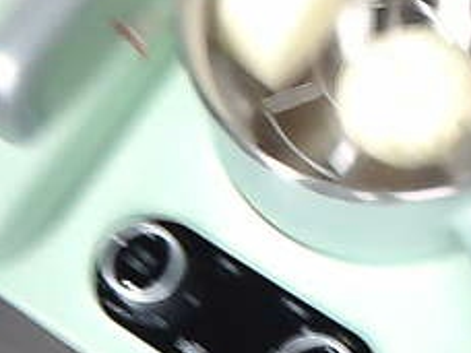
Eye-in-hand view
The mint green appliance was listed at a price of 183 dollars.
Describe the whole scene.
A mint green appliance with a black control panel and round, silver-ringed knobs sits in view. Beside the panel is a round container with a shiny rim, holding pale cream-coloured items. The picture is quite blurry.
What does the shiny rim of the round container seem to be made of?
Shiny metal
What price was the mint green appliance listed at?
It was listed at 183 dollars.
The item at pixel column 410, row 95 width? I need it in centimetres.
5.8 cm
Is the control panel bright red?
No, the control panel is black.
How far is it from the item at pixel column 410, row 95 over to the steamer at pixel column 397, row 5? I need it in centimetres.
6.0 cm
